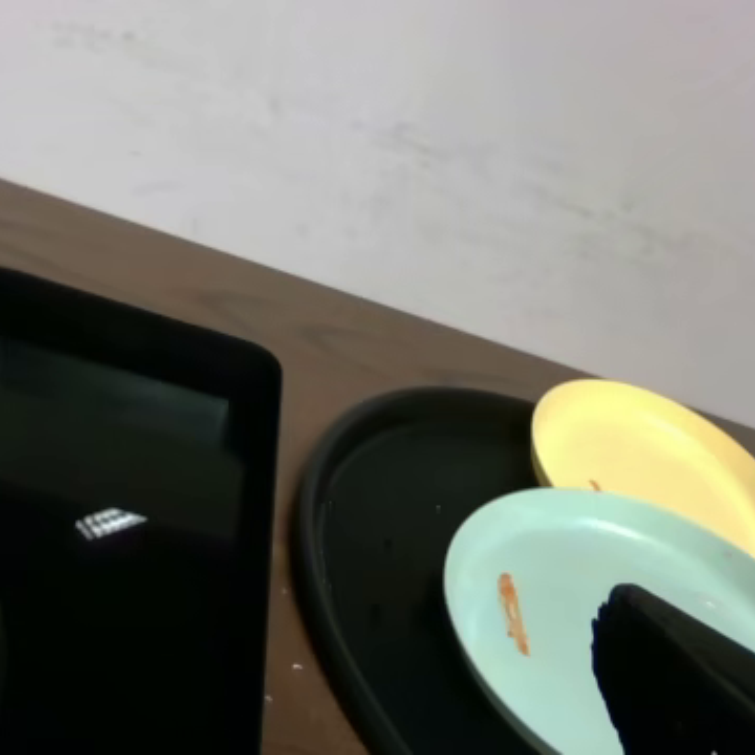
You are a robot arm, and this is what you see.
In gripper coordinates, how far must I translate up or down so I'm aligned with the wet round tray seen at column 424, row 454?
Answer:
16.8 cm down.
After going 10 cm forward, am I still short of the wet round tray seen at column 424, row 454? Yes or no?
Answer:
Yes.
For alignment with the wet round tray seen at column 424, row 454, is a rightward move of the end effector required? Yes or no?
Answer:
Yes.
